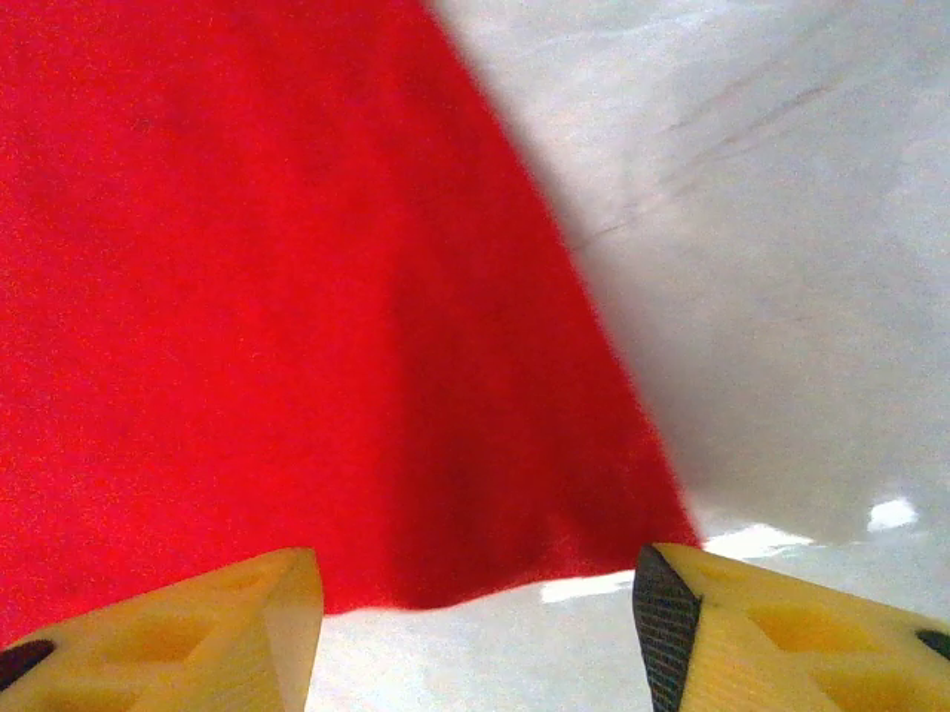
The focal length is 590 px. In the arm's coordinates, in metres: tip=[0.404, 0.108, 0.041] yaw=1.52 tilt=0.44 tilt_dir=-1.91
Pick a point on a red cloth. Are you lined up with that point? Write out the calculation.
Red cloth: at (299, 322)
Going straight down, the gripper lands at: (530, 495)
Offset right in the image ~ -0.053 m
Offset up in the image ~ 0.030 m
Image right, in the arm's axes = (cos(yaw), sin(yaw)) = (cos(1.52), sin(1.52)) = (0.051, 0.999)
Image up, in the arm's axes = (-sin(yaw), cos(yaw)) = (-0.999, 0.051)
Move = offset right * image right + offset up * image up = -0.053 * (0.051, 0.999) + 0.030 * (-0.999, 0.051) = (-0.033, -0.051) m
Goal = tip + move = (0.404, 0.108) + (-0.033, -0.051) = (0.371, 0.057) m
Length of the move = sqrt((-0.033)**2 + (-0.051)**2) = 0.061 m
Lined up (within 0.02 m)? 0.061 >= 0.02, so no
